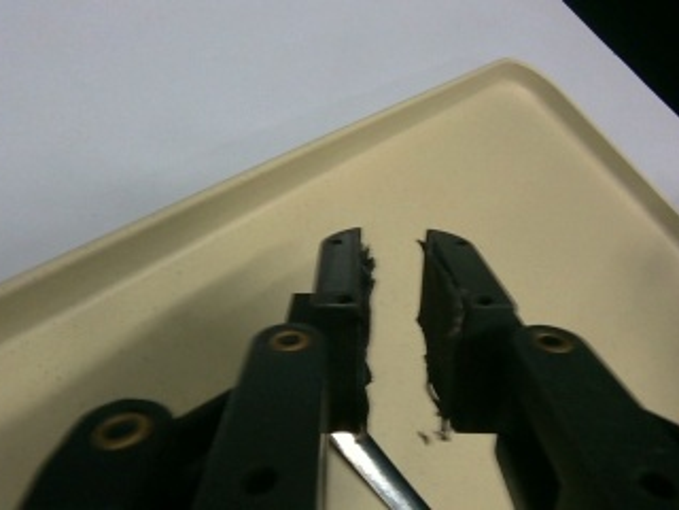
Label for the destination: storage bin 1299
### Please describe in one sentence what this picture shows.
A black two-fingered gripper with worn inner edges is positioned over a cream tray on a pale surface, with part of a shiny metallic object visible beneath it.

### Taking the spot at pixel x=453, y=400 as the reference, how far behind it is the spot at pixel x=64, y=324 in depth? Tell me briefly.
About 0.027 m further away.

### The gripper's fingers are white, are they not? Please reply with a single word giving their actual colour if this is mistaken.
Black

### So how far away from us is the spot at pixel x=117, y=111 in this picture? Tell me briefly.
Roughly 0.144 m.

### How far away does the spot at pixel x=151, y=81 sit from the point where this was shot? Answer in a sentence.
It's roughly 0.156 m from the lens.

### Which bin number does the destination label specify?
The destination label specifies bin number 1299.

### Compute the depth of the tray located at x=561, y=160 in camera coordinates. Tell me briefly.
Looks like 0.255 m.

